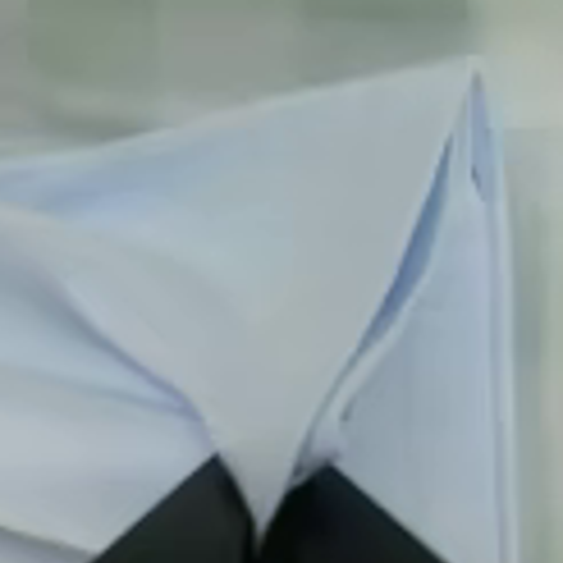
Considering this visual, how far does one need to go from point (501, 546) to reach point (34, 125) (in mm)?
168

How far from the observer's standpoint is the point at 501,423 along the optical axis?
9.99 inches

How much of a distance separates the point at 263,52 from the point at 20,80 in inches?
3.03

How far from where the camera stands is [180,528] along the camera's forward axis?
148 millimetres

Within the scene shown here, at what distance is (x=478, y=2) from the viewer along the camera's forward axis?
0.754 feet

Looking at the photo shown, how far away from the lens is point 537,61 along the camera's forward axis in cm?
22.9

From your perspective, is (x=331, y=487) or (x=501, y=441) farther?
(x=501, y=441)

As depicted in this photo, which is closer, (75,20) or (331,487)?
(331,487)

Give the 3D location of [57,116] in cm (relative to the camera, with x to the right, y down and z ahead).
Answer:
(-6.2, -4.6, 28.9)

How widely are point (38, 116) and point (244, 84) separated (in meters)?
0.07

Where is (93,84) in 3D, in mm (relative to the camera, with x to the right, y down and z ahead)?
(-51, -53, 280)

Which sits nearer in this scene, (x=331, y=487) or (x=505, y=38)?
(x=331, y=487)

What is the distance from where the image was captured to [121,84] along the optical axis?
0.28 meters

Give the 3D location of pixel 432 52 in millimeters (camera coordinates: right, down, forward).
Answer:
(34, -52, 238)

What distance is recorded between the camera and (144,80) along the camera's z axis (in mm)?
273

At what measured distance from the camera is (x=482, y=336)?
0.25 meters

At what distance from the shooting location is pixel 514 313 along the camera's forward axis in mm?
249

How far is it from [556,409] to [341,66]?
0.316ft

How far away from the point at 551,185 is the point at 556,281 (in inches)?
0.89

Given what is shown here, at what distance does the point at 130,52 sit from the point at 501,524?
0.498 feet

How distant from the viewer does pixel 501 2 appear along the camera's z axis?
0.23m
